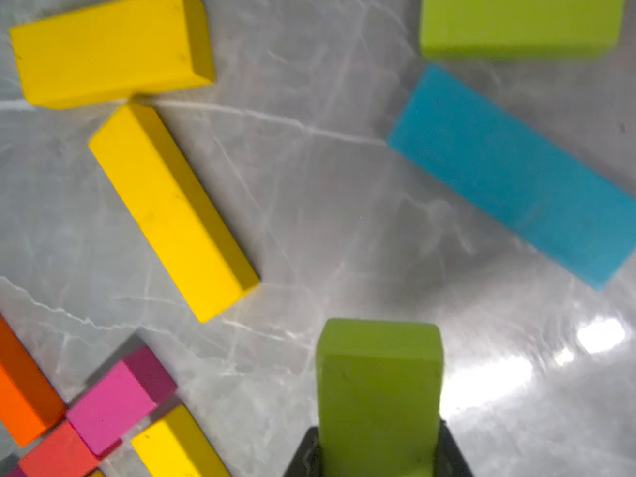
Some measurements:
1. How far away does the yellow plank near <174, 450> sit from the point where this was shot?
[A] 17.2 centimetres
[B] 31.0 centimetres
A
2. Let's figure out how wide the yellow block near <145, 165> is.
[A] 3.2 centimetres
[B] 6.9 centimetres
A
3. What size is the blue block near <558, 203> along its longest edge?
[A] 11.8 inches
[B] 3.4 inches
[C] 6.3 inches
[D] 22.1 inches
B
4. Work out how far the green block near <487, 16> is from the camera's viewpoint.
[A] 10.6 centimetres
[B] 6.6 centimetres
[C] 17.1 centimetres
A
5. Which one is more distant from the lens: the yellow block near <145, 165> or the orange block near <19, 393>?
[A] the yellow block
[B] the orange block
B
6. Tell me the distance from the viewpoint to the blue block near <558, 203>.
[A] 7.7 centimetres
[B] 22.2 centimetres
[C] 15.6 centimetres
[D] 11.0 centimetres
D
